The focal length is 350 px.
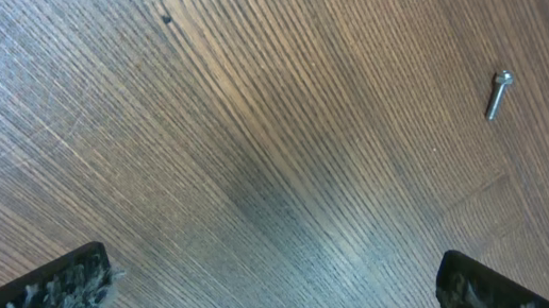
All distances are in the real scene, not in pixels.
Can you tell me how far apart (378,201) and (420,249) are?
0.042 meters

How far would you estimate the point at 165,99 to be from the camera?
0.135m

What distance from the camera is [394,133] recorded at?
15.9cm

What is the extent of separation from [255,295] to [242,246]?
30 millimetres

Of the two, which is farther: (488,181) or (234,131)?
(488,181)

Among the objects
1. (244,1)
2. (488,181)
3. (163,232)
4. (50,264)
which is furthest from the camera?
(488,181)

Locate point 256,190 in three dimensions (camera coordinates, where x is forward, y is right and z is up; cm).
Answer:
(15.5, -0.8, -1.6)

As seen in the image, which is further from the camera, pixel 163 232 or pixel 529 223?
pixel 529 223

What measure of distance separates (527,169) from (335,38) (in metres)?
0.130

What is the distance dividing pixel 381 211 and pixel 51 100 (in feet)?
0.494

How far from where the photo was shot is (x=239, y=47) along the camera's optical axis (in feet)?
0.438

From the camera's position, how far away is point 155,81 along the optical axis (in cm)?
13.2

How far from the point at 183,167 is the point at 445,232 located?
140mm

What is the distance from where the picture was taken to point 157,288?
0.528 feet

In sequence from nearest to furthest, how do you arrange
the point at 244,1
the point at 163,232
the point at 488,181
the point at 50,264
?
the point at 50,264
the point at 244,1
the point at 163,232
the point at 488,181

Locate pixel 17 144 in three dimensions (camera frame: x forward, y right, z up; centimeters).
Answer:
(12.9, -9.6, 0.3)

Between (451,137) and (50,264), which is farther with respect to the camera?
(451,137)

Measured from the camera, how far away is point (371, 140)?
0.518 feet

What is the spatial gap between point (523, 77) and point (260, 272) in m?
0.159

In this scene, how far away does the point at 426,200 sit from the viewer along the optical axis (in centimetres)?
17.5

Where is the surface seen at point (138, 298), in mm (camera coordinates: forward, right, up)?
(161, -62, -67)

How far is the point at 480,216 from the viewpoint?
0.608 feet

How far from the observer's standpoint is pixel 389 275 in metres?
0.186
